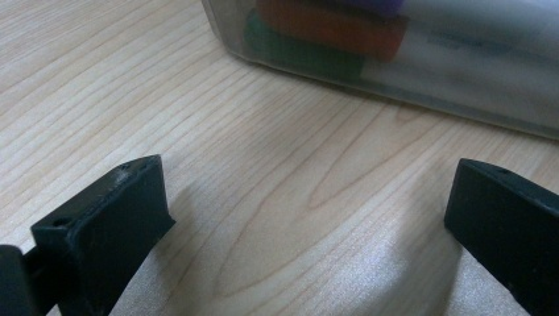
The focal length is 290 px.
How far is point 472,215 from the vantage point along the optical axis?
0.078 meters

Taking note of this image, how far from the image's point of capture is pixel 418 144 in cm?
11.3

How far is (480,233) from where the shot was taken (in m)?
0.075

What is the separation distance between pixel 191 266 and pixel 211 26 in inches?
4.17

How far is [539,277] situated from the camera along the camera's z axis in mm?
61

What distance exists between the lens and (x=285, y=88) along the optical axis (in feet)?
0.399

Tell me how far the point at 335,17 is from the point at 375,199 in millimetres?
64

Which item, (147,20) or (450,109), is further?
(147,20)

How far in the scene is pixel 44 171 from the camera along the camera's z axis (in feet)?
0.340

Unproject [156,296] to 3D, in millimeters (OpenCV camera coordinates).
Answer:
(-38, 43, 88)

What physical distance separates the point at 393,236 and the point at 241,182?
0.056 meters

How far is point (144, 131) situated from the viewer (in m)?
0.111

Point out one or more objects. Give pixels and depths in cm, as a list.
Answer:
- bin wall (462,84): 10.2 cm

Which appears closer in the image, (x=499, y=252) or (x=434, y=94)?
(x=499, y=252)

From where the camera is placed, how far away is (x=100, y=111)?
11.5 cm

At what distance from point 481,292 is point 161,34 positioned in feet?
0.531

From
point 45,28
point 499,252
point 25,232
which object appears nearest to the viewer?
point 499,252

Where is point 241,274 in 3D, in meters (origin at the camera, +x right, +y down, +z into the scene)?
(-0.012, 0.037, 0.091)
